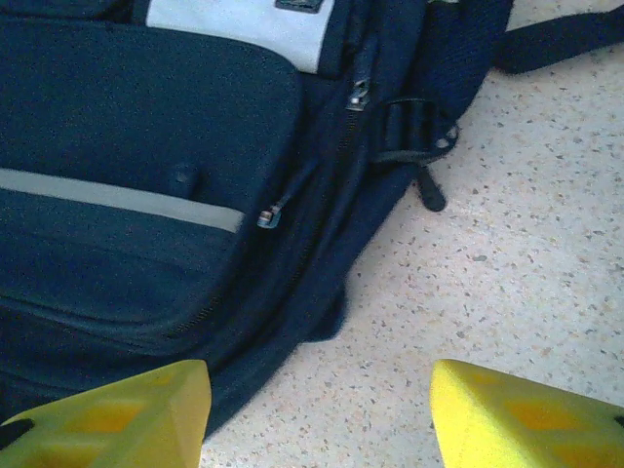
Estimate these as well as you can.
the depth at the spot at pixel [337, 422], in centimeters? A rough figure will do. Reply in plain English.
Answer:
In this image, the depth of the spot at pixel [337, 422] is roughly 22 cm.
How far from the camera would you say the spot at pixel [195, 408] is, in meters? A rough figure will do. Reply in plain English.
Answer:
The spot at pixel [195, 408] lies at roughly 0.08 m from the camera.
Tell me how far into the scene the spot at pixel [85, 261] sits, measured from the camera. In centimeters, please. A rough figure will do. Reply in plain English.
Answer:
The distance from the camera to the spot at pixel [85, 261] is 20 cm.
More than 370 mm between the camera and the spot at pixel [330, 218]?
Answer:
No.
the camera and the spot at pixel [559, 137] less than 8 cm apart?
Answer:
No.
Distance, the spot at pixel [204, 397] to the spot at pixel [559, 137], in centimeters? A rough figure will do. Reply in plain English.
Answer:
The distance from the spot at pixel [204, 397] to the spot at pixel [559, 137] is 22 cm.
